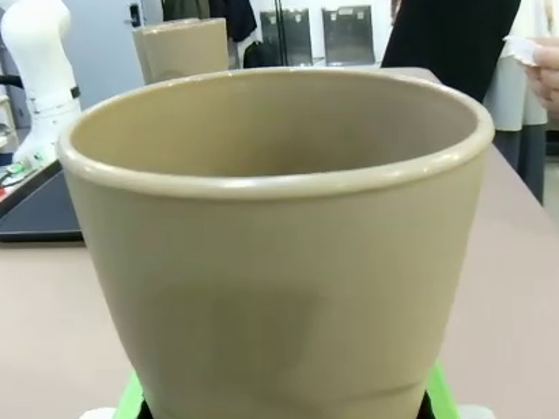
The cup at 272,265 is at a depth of 0.065 m.
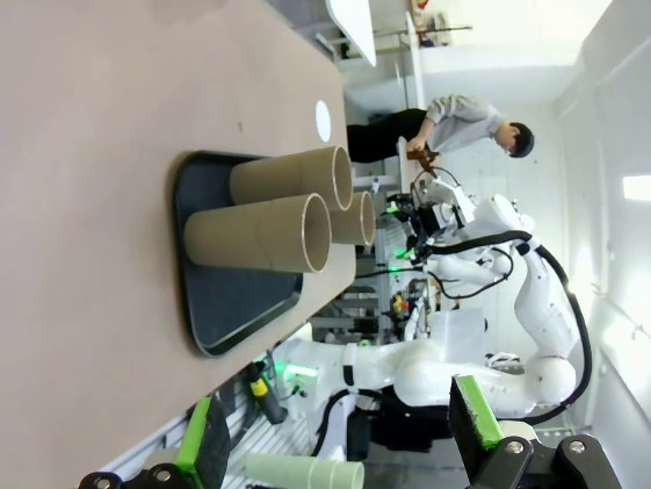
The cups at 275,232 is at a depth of 0.425 m.
